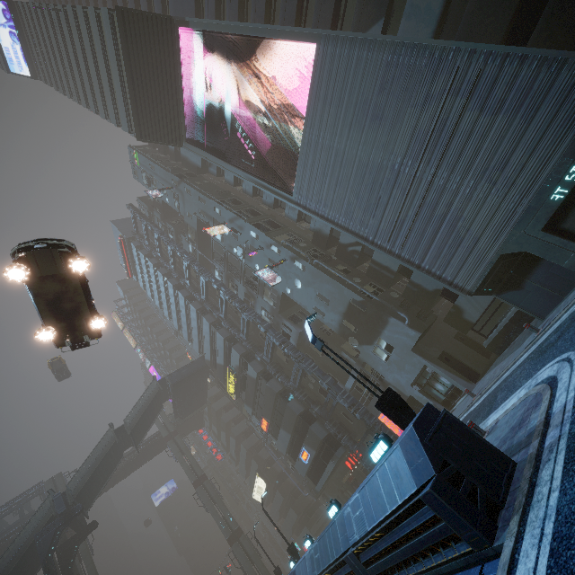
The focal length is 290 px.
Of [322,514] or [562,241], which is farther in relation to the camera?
[322,514]

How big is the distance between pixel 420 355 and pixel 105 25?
35939 mm

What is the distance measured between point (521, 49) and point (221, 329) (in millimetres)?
31993

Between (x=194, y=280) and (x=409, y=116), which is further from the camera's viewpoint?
(x=194, y=280)

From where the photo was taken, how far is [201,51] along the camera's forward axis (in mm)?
45062

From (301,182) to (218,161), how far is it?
9.58 metres

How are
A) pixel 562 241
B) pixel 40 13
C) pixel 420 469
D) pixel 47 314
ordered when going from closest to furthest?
pixel 420 469, pixel 47 314, pixel 562 241, pixel 40 13

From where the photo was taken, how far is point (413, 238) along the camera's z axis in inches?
588

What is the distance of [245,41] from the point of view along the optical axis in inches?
1487

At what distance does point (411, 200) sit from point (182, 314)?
34335mm

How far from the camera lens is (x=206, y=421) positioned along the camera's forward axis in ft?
197

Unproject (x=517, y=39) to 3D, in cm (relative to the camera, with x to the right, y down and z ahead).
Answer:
(982, -1063, 1230)

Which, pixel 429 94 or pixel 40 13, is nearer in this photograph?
pixel 429 94

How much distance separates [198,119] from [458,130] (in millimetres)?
48925

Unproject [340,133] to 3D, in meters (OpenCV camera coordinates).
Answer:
(2.93, -8.44, 15.75)

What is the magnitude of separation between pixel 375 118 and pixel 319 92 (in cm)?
383

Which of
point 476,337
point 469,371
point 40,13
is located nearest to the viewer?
point 469,371

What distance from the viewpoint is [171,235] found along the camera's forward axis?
41.5 metres

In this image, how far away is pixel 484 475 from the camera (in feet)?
19.5

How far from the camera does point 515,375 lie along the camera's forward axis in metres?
11.2

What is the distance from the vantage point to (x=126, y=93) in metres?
26.0

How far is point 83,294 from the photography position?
10.3 m

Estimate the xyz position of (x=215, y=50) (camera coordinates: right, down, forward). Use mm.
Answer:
(-10652, -34867, 42344)
